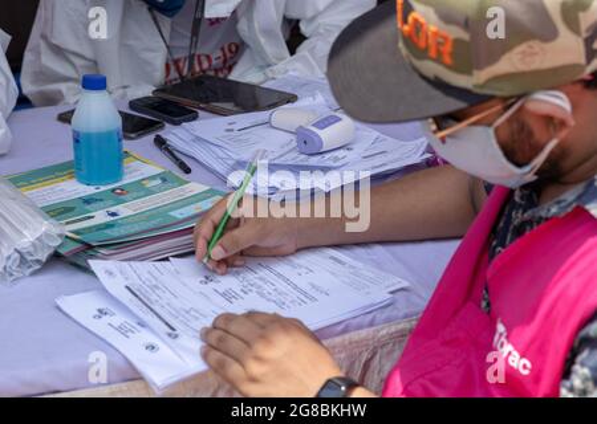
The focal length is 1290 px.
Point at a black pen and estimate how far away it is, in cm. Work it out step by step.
Position in the image: (171, 154)
Opposite edges: (155, 135), (190, 172)
Apparent size = sqrt((190 - 155)^2 + (172 - 135)^2) = 51 px
True size: about 7.1 cm
Depth = focal length * true size / apparent size = 1290 * 7.1 / 51 = 179.6 cm
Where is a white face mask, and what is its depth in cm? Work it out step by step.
Position in the image: (488, 150)
Opposite edges: (447, 160), (571, 111)
Apparent size = sqrt((571 - 447)^2 + (160 - 111)^2) = 133 px
True size: about 13.2 cm
Depth = focal length * true size / apparent size = 1290 * 13.2 / 133 = 128.0 cm
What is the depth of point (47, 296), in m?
1.439
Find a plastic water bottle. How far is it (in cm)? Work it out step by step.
Position in the image: (97, 135)
Opposite edges: (93, 74), (100, 184)
Apparent size = sqrt((100 - 93)^2 + (184 - 74)^2) = 110 px
True size: about 14.2 cm
Depth = focal length * true size / apparent size = 1290 * 14.2 / 110 = 166.5 cm
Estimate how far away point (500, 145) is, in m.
1.260
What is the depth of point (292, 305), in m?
1.421
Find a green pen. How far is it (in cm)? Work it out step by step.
Position in the image: (234, 204)
Opposite edges: (203, 263), (262, 150)
Apparent size = sqrt((262 - 203)^2 + (263 - 150)^2) = 127 px
True size: about 15.1 cm
Depth = focal length * true size / apparent size = 1290 * 15.1 / 127 = 153.4 cm
